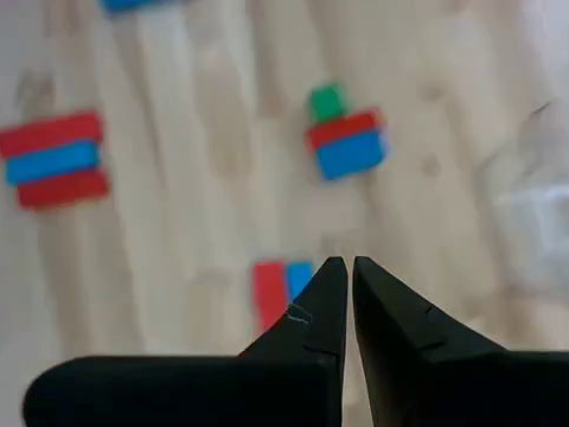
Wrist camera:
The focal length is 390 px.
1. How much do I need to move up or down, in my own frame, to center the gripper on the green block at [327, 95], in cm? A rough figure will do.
up: 3
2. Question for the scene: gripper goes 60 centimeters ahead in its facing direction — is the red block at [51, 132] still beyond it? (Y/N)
N
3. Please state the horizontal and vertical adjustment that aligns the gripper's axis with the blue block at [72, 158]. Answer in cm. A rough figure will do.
left: 23, down: 2
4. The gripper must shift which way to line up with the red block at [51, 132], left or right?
left
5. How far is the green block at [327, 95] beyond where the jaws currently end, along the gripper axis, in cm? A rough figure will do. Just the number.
28
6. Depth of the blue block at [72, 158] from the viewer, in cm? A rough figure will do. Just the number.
35
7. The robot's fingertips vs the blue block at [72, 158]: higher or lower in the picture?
lower
